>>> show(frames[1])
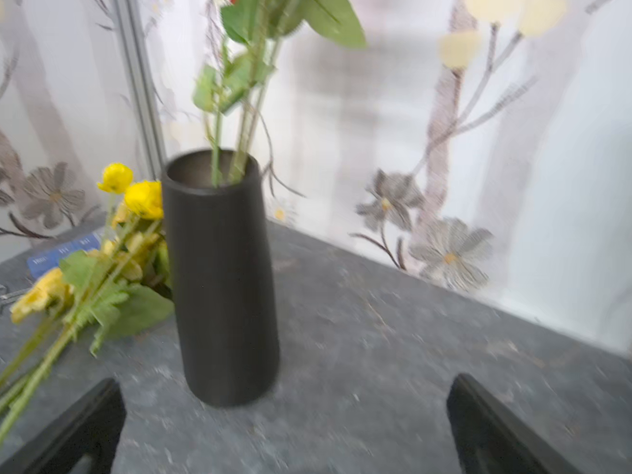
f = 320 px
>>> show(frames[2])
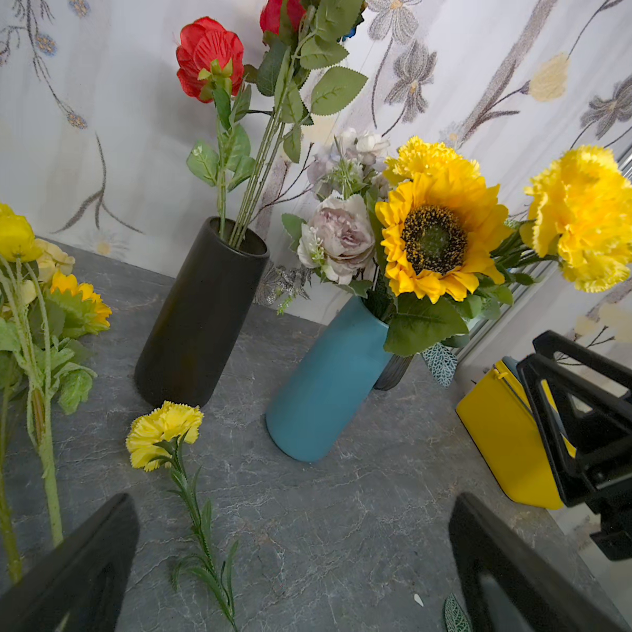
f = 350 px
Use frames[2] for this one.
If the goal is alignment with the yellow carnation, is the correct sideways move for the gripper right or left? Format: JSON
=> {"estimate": "right"}
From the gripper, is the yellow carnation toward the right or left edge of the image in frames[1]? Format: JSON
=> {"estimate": "left"}
